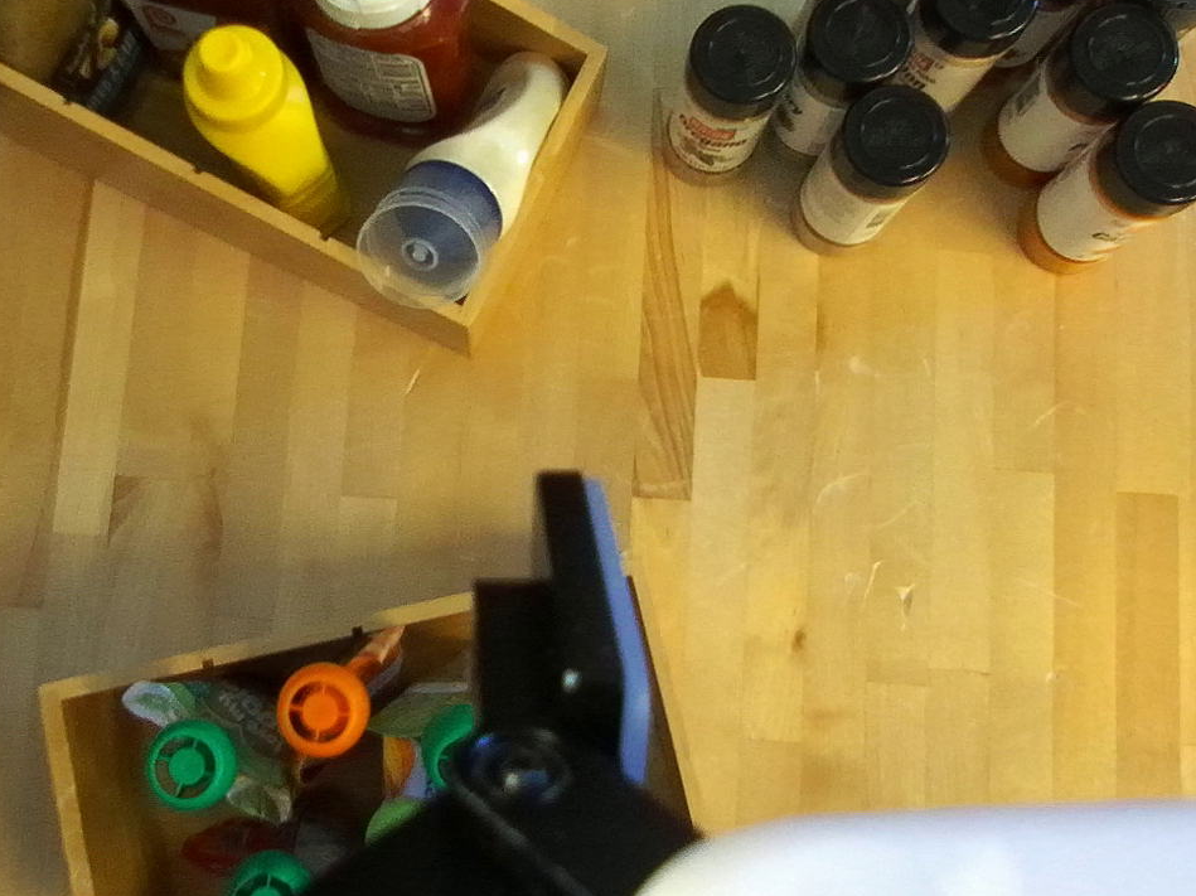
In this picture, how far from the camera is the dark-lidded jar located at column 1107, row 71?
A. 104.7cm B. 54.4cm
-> B
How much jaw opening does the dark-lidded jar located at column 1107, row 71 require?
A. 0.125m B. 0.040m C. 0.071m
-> B
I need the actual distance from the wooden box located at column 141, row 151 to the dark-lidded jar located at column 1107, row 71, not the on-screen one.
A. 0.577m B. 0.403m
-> B
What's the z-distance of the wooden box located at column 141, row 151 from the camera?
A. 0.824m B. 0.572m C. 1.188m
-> B
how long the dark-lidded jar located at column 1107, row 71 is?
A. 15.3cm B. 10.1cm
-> B
